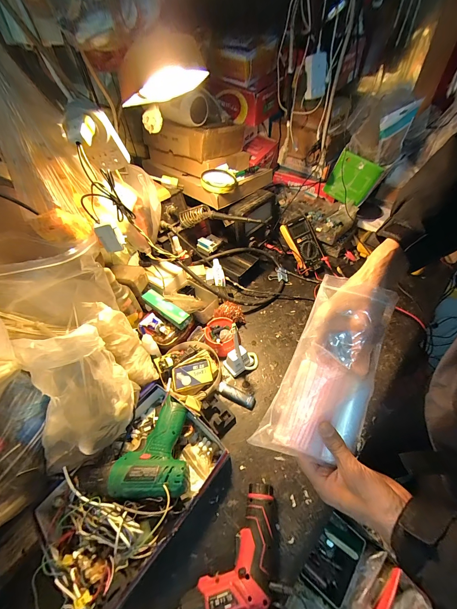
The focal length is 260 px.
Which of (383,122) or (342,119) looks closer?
(383,122)

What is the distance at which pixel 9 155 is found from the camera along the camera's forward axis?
37.3 centimetres

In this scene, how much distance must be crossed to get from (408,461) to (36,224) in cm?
74.6

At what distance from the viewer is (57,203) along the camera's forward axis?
0.412 metres

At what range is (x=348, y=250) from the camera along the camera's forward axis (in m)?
0.820

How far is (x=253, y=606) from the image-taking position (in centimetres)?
33.7

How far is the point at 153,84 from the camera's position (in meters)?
0.380

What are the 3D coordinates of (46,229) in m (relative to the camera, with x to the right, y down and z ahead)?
(-0.305, -0.127, 0.427)

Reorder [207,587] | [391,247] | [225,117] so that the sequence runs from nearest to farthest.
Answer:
1. [391,247]
2. [207,587]
3. [225,117]

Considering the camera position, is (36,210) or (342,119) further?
(342,119)

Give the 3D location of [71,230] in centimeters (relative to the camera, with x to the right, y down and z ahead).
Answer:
(-26.7, -12.7, 43.5)

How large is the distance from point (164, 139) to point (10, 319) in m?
0.608

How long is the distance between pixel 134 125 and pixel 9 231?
1.608 ft

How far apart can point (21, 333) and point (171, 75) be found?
46.7cm

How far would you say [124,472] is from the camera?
408 mm

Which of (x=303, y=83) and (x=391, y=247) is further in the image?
(x=303, y=83)

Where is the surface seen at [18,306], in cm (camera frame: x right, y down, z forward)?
(-35.7, 0.3, 43.6)

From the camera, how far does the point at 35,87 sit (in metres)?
0.387

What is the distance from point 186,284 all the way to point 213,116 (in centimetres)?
52.5

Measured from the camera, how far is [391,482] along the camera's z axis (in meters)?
0.314

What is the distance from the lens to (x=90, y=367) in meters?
0.386

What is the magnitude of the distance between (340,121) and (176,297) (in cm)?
78.2

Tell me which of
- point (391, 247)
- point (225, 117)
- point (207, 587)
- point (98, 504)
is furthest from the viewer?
point (225, 117)
